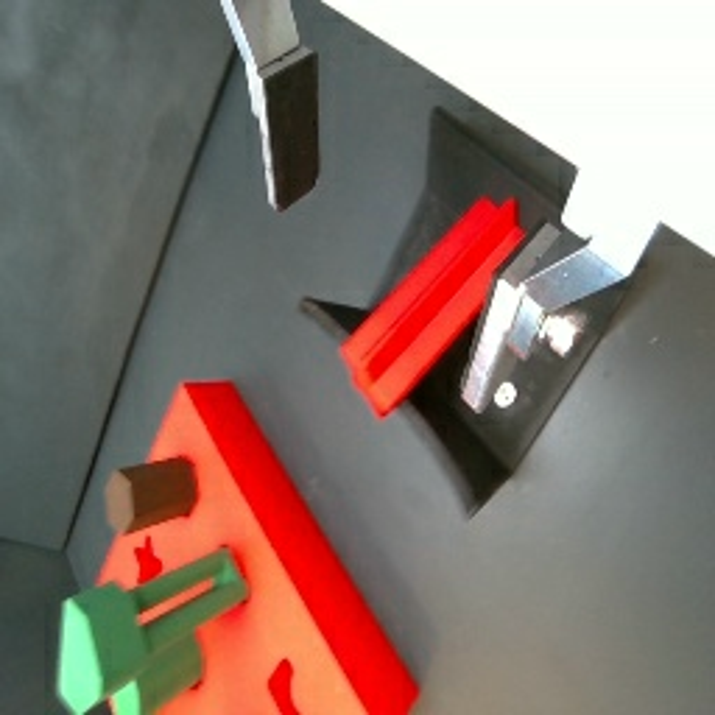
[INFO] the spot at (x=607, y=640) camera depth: 9 in
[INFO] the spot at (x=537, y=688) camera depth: 10 in
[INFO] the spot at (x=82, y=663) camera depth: 8 in
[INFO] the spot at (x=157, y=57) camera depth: 14 in
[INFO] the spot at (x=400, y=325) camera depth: 8 in
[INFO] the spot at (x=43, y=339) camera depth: 17 in
